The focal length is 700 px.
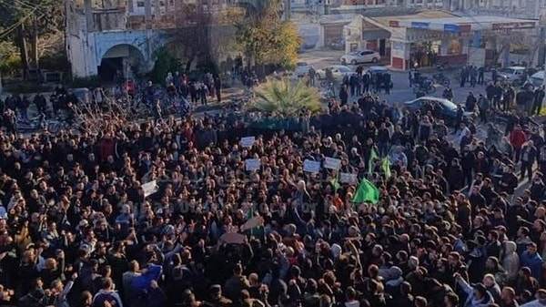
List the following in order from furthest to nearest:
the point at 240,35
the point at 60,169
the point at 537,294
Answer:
the point at 240,35
the point at 60,169
the point at 537,294

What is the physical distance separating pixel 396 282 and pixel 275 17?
27448mm

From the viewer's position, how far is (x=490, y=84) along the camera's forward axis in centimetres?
2791

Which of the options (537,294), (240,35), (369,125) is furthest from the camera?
(240,35)

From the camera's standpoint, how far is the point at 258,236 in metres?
11.7

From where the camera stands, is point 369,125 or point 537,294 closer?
point 537,294

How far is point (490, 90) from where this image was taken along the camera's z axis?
26.7 meters

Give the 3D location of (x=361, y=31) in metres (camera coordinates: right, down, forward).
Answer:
(5.72, -7.87, 45.09)

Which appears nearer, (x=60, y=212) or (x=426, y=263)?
(x=426, y=263)

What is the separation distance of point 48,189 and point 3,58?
27.6 m

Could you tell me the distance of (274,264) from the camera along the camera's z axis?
1013 cm

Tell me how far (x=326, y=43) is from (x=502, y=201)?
44496 millimetres

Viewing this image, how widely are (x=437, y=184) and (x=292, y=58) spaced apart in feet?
76.3

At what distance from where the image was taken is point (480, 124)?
80.2 ft

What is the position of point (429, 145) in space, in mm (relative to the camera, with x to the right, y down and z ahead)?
(3879, -204, 17375)

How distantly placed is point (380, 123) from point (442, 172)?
442cm

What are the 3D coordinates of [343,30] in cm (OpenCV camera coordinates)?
(542, -943, 5369)

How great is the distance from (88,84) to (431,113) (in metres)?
18.5

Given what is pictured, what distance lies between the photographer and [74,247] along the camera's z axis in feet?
36.8

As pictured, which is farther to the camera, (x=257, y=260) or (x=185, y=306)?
(x=257, y=260)

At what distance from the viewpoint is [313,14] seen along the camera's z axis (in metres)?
59.5

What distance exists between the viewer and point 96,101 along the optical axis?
83.5 feet

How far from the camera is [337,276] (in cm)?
984
